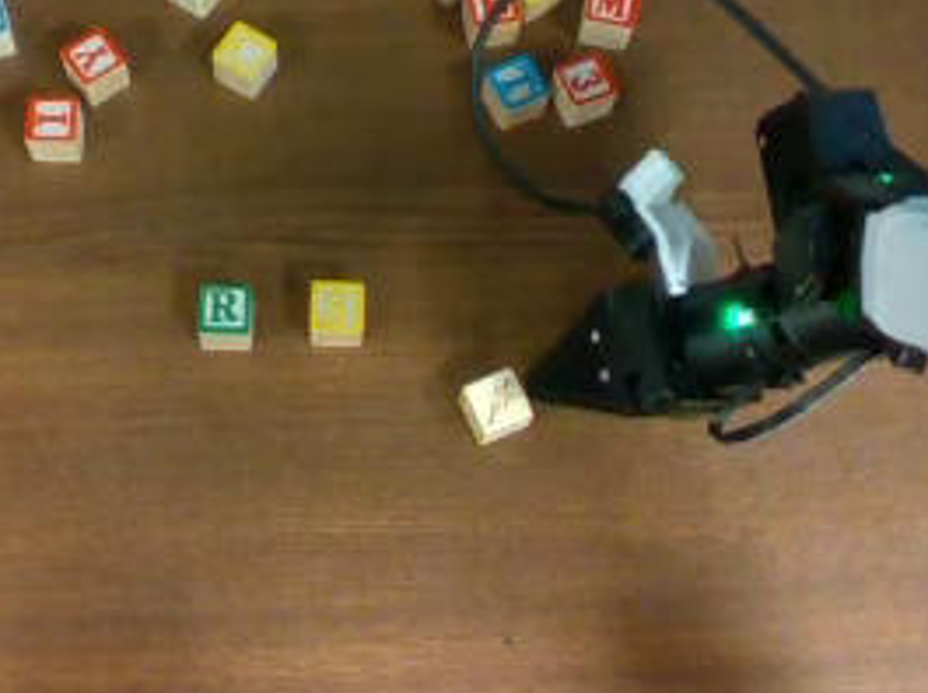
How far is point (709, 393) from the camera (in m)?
0.813
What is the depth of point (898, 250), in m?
0.655
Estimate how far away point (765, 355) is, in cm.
78.6
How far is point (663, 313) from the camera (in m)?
0.804
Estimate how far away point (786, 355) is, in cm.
78.1
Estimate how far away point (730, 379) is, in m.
0.804
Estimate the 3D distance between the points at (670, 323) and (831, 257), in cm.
12.3
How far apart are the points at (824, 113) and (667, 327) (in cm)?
13.0
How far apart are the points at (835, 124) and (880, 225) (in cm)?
12.0
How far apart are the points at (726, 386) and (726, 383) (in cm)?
0.3
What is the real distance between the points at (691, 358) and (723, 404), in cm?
3.7
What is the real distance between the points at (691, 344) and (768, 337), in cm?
4.0
